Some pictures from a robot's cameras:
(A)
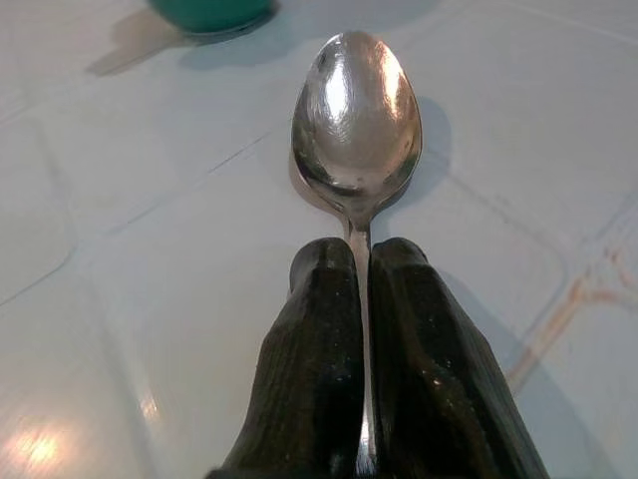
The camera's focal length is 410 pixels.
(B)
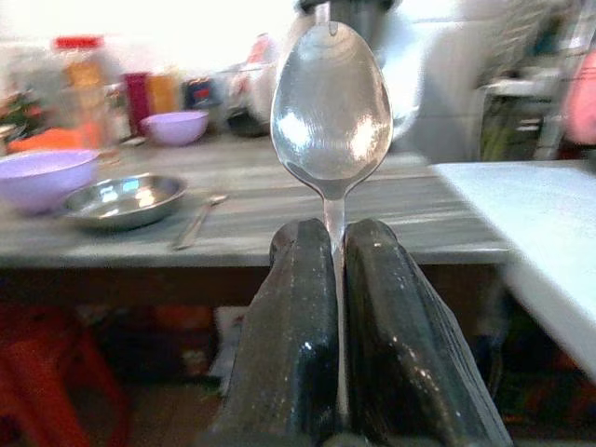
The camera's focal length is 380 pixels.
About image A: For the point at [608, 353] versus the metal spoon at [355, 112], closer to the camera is the point at [608, 353].
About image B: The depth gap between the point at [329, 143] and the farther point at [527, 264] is 24.3 cm.
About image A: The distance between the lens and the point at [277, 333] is 6.8 cm.
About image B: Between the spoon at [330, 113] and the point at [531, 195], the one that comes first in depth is the spoon at [330, 113].
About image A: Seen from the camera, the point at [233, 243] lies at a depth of 11.9 cm.
